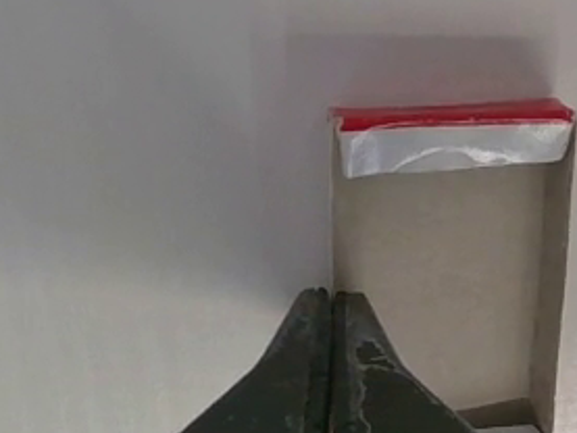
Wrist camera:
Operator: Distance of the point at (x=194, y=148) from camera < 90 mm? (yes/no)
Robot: no
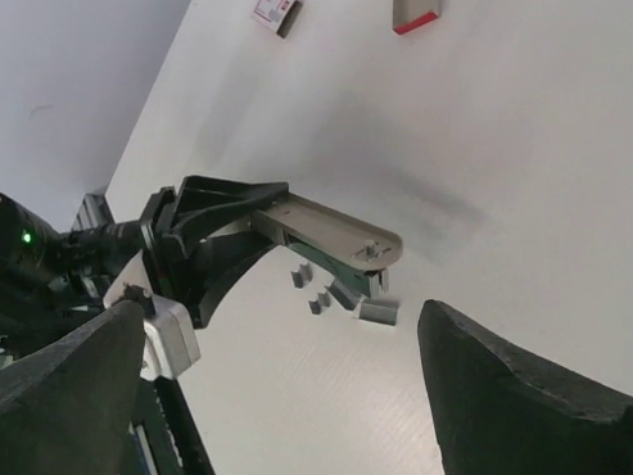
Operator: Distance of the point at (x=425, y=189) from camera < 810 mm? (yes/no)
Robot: yes
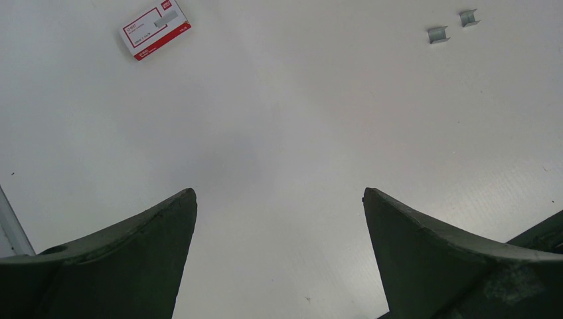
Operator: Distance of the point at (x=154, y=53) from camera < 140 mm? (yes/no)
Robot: no
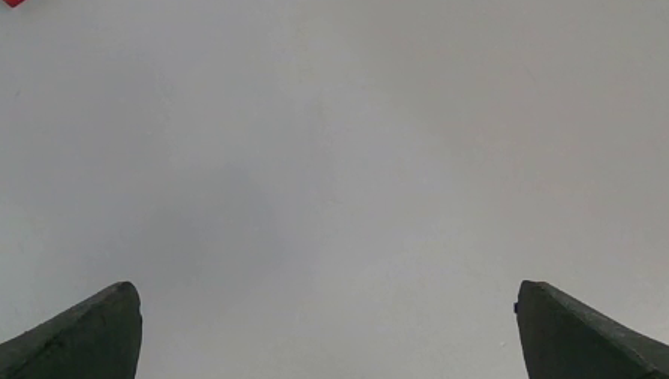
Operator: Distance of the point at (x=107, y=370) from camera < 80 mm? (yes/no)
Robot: no
